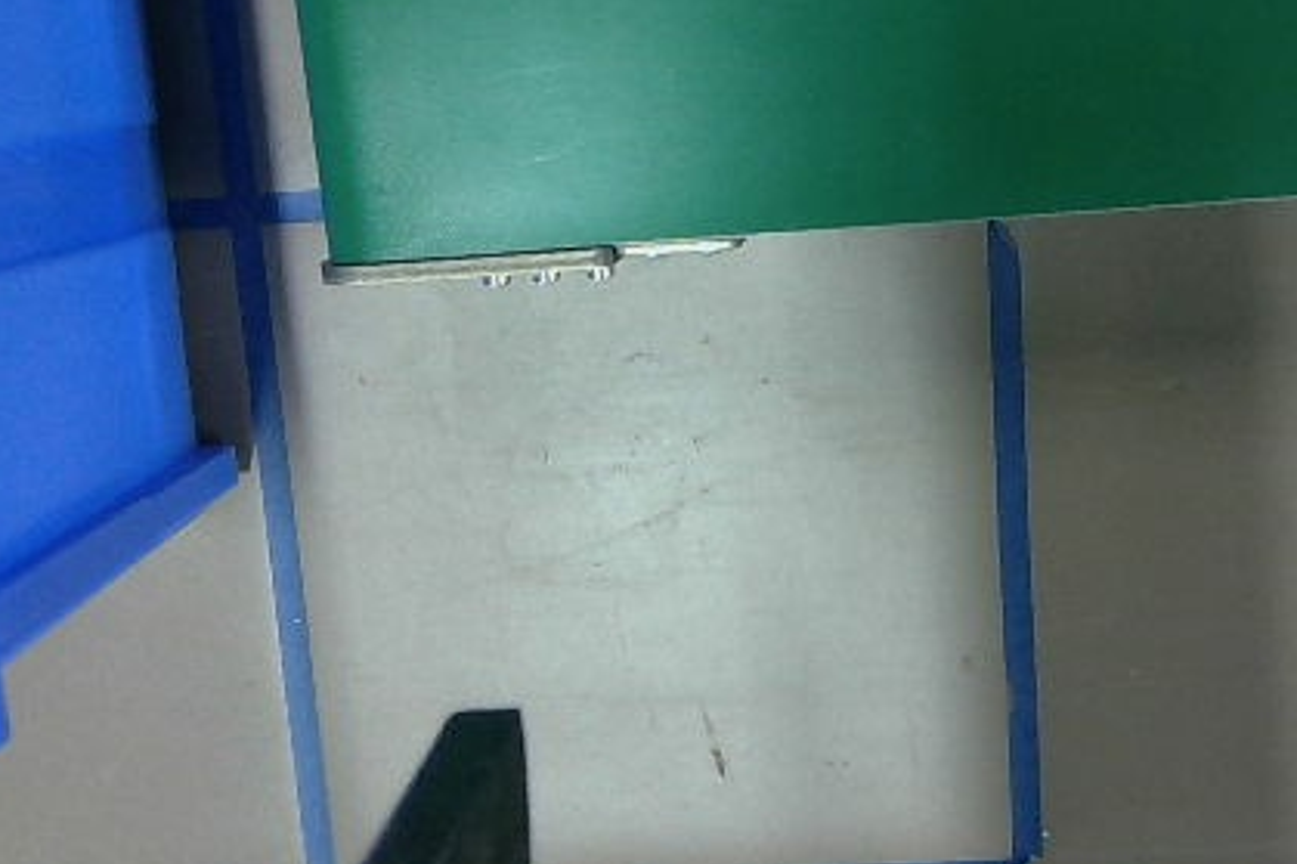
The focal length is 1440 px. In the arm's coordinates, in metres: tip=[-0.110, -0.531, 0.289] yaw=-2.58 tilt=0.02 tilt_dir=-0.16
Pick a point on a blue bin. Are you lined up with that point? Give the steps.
Blue bin: at (47, 462)
Where the gripper would land: (927, 310)
Error right in the image ≈ -0.235 m
Error up in the image ≈ -0.024 m
Image right, in the arm's axes = (cos(yaw), sin(yaw)) = (cos(-2.58), sin(-2.58)) = (-0.846, -0.533)
Image up, in the arm's axes = (-sin(yaw), cos(yaw)) = (0.533, -0.846)
Move = error right * image right + error up * image up = -0.235 * (-0.846, -0.533) + (-0.024) * (0.533, -0.846) = (0.186, 0.146) m
New position = tip + move = (-0.110, -0.531) + (0.186, 0.146) = (0.076, -0.385) m
Length of the move = sqrt(0.186^2 + 0.146^2) = 0.236 m
Lined up (within 0.02 m)? 0.236 >= 0.02, so no
